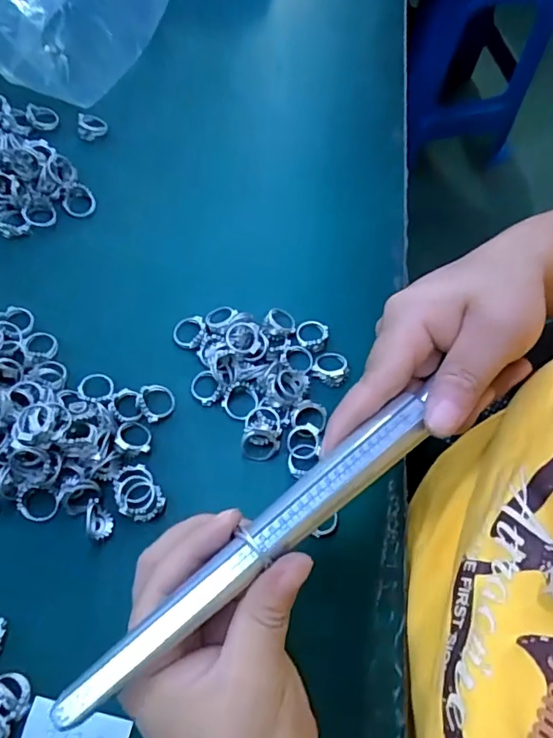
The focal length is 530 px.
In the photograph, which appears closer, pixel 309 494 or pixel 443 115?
pixel 309 494

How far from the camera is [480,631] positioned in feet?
0.643

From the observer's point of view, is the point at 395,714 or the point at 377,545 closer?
the point at 395,714

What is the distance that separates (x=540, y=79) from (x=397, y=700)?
123.1 cm

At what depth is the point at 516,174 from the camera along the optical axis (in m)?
1.275

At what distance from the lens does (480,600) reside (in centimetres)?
20.5

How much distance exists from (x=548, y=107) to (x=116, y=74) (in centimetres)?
109.0

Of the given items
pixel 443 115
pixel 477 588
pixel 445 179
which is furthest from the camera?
pixel 445 179

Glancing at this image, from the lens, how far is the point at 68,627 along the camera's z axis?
0.287m

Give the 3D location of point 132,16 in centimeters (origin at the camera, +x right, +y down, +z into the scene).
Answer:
(-13.1, -32.0, 48.2)

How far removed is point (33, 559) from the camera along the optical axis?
29.6cm

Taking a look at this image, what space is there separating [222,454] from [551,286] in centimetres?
21.0

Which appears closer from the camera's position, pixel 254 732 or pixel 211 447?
pixel 254 732

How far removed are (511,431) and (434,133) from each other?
3.313 ft

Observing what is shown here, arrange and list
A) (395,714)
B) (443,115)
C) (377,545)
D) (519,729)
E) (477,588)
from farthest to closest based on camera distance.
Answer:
(443,115) → (377,545) → (395,714) → (477,588) → (519,729)

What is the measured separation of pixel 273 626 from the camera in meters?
0.200

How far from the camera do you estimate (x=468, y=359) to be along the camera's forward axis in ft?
0.768

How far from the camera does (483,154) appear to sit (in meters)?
1.196

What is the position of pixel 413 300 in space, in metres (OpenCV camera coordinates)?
(0.062, -0.031, 0.240)

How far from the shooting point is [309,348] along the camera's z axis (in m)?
0.354

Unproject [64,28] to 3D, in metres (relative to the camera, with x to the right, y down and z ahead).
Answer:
(-0.187, -0.300, 0.467)

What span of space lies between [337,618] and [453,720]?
0.418ft

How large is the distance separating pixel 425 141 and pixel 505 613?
108.5 centimetres
